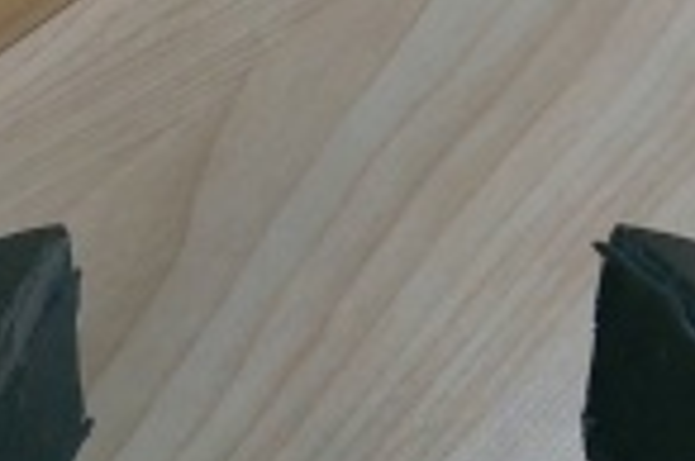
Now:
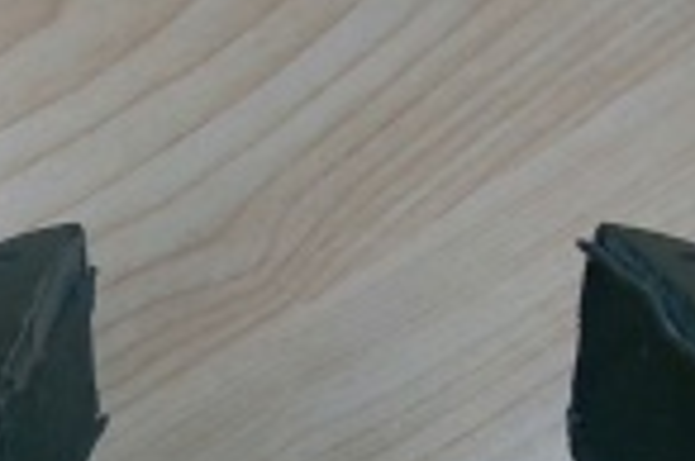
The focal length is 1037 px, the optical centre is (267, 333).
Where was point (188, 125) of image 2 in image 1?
out of view
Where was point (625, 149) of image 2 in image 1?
out of view
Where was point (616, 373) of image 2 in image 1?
on the gripper
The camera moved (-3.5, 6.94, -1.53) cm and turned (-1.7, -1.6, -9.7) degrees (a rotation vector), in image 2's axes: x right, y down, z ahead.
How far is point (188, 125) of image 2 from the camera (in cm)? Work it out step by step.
Match in image 1: out of view, so can't triangulate
Depth by eye ≈ 18.9 cm
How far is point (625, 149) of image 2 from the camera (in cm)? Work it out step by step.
Match in image 1: out of view, so can't triangulate
Depth by eye ≈ 20.1 cm
